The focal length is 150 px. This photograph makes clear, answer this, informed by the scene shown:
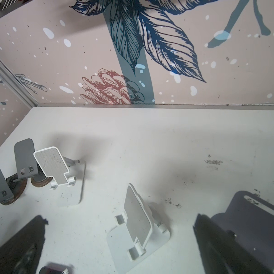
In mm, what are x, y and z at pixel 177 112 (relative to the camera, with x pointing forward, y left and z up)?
(444, -112, 65)

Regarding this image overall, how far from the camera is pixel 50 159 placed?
12.89 inches

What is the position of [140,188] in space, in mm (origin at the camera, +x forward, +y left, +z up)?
(346, -6, -107)

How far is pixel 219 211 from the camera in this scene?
0.289 m

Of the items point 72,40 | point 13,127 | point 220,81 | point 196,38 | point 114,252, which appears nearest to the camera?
point 114,252

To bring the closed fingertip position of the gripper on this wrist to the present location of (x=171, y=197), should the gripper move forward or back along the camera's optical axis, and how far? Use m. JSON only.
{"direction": "forward", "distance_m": 0.225}

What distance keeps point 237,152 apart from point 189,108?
159 millimetres

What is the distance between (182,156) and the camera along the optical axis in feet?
1.195

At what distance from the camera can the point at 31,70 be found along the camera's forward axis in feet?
1.890

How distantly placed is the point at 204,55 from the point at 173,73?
0.081 metres

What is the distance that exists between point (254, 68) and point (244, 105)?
86 mm

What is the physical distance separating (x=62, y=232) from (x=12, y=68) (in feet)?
2.155

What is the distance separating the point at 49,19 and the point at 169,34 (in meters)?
0.333

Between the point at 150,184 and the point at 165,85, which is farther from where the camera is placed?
the point at 165,85

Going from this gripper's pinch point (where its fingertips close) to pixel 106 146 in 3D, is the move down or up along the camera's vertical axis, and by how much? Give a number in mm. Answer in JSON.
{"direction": "up", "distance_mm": 24}

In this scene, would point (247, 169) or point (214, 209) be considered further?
point (247, 169)

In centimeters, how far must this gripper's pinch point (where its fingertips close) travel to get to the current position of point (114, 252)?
24.6

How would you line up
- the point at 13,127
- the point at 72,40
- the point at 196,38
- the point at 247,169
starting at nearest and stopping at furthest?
the point at 247,169 < the point at 196,38 < the point at 72,40 < the point at 13,127

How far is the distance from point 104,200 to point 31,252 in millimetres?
284

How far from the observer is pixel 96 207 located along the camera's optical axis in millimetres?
344

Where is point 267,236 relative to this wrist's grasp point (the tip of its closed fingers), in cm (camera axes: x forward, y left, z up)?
(9.3, -15.3, -5.3)

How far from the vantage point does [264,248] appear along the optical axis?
19.2cm

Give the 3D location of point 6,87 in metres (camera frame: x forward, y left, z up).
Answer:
(0.636, 0.597, 0.211)

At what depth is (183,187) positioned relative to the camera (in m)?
0.325

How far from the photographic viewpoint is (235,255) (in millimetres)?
69

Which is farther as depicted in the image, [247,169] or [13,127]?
[13,127]

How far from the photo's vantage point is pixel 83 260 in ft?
0.954
